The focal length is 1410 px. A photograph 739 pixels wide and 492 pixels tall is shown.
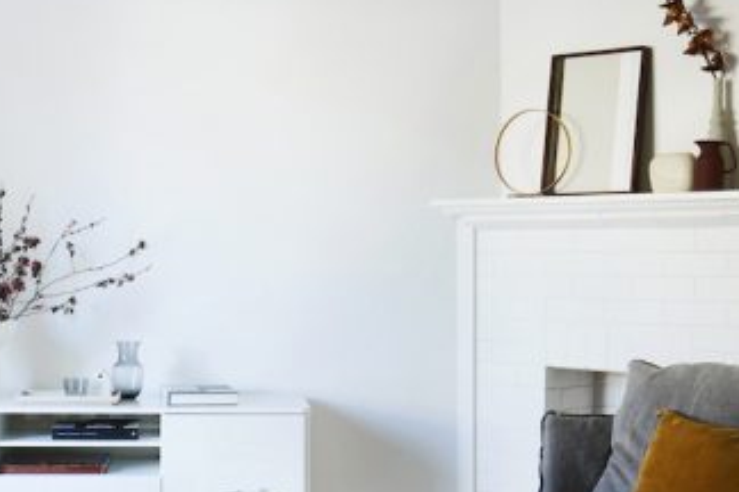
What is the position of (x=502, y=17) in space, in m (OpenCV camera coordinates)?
(0.49, -0.86, 5.37)

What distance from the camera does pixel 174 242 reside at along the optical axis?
528 cm

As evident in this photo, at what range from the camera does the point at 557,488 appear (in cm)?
410

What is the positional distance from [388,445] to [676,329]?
3.90 feet

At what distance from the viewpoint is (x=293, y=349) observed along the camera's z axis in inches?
210

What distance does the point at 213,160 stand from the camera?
5.30 meters

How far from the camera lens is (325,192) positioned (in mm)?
5335

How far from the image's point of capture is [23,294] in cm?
524

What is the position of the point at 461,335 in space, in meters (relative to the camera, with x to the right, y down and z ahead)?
(0.34, 0.33, 5.26)

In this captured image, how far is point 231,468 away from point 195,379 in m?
0.57

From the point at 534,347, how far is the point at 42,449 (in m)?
1.81

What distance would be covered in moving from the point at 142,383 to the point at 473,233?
4.33 ft

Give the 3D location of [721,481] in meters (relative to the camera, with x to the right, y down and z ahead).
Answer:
(0.85, 0.57, 3.48)

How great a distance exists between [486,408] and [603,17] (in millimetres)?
1467

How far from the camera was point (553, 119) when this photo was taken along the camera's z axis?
17.0ft

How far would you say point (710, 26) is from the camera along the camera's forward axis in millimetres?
4952

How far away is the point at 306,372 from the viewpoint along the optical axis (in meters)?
5.33

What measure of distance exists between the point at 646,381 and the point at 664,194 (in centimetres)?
91
